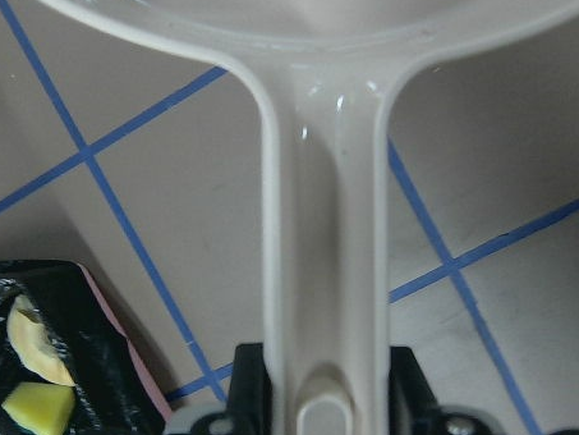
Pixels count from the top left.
Pixel 381,237 has a depth from the camera of 14 centimetres.
From the lens, pixel 330,28 is about 18 centimetres away.
The distance between the lens and pixel 219,3 is 18 centimetres.
